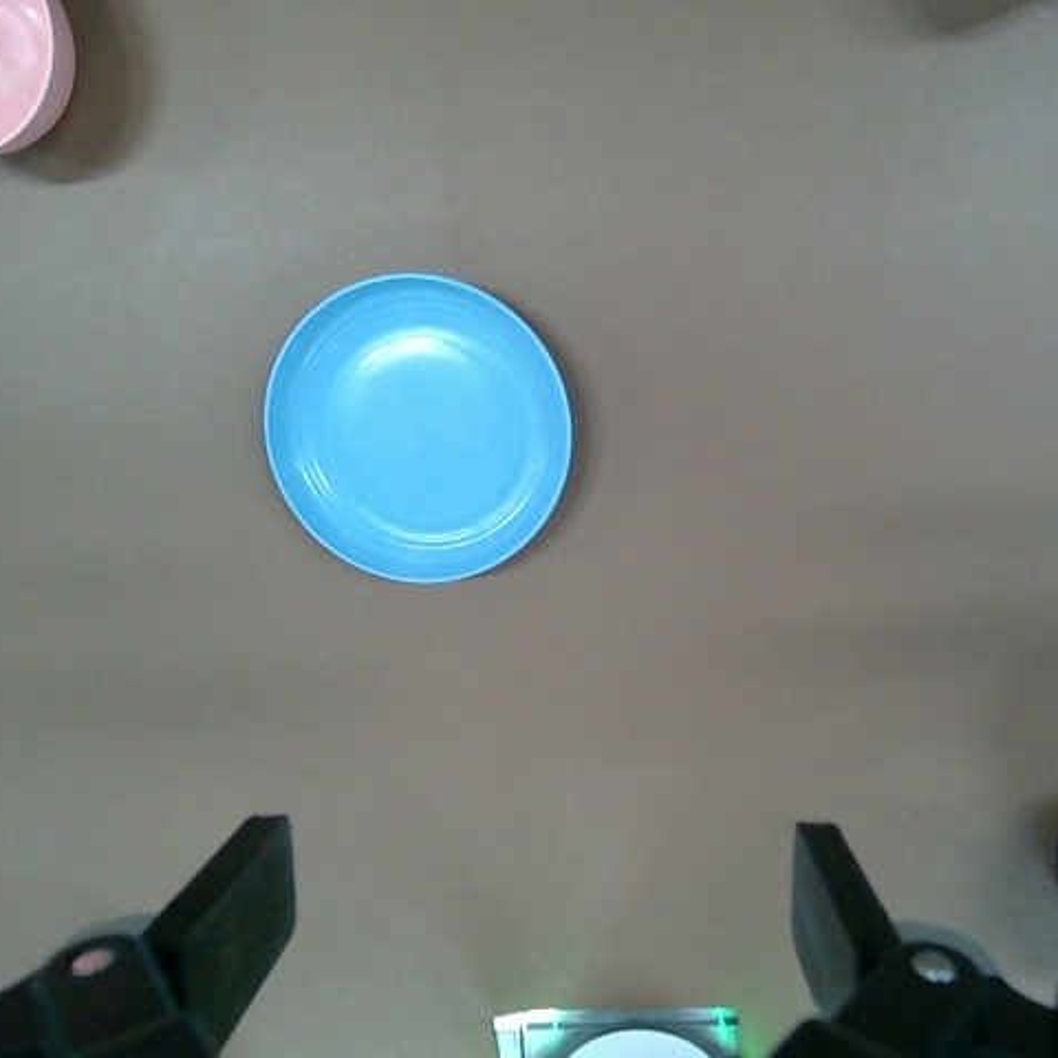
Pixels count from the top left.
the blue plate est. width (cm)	20
